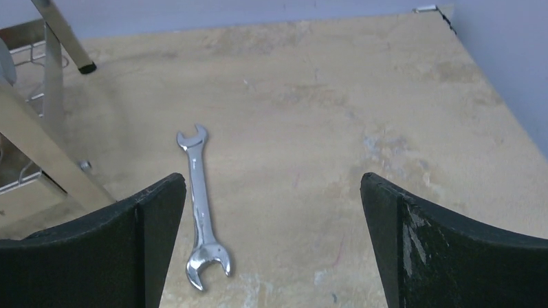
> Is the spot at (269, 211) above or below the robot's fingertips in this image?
below
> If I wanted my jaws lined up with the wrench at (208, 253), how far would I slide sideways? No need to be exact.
left 2 in
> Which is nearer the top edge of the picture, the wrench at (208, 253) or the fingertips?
the fingertips
